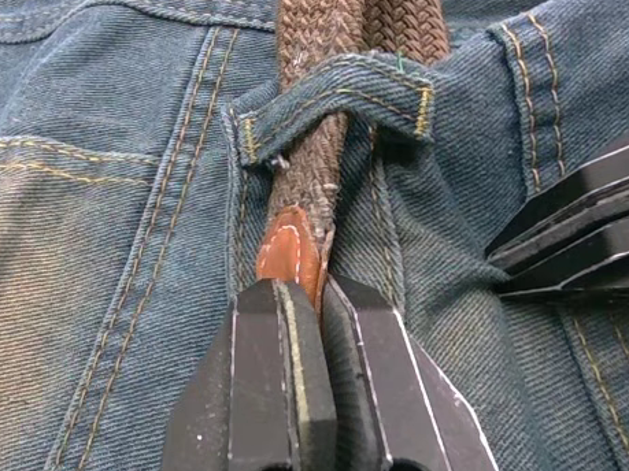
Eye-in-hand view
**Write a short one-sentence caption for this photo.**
Dark gripper fingers hold the leather tip of a brown braided belt threaded through a denim belt loop.

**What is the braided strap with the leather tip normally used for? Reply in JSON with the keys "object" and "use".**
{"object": "braided belt", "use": "worn around the waist to hold up trousers"}

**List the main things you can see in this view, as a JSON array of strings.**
["blue denim garment", "brown braided belt with a leather tip", "denim belt loop", "black gripper fingers"]

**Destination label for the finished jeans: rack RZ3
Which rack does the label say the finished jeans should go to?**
The finished jeans should go to rack RZ3.

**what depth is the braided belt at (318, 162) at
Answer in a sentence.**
Relative to the camera, the braided belt at (318, 162) sits at a depth of 105 millimeters.

